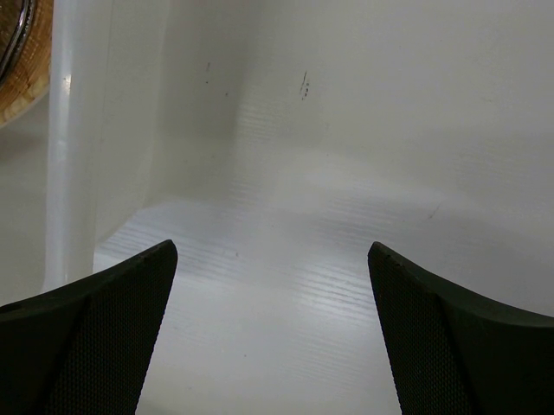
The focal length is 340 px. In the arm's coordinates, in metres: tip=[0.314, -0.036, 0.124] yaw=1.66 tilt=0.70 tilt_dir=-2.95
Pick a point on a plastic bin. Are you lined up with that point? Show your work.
Plastic bin: at (275, 136)
Going straight down, the gripper lands at: (289, 204)
Gap right in the picture: about -0.010 m
Gap up in the picture: about 0.051 m
Picture right, in the arm's axes = (cos(yaw), sin(yaw)) = (cos(1.66), sin(1.66)) = (-0.089, 0.996)
Picture up, in the arm's axes = (-sin(yaw), cos(yaw)) = (-0.996, -0.089)
Move = gap right * picture right + gap up * picture up = -0.010 * (-0.089, 0.996) + 0.051 * (-0.996, -0.089) = (-0.050, -0.014) m
New position = tip + move = (0.314, -0.036) + (-0.050, -0.014) = (0.264, -0.050) m
Length of the move = sqrt((-0.050)^2 + (-0.014)^2) = 0.052 m
Lined up (within 0.02 m)? 0.052 >= 0.02, so no
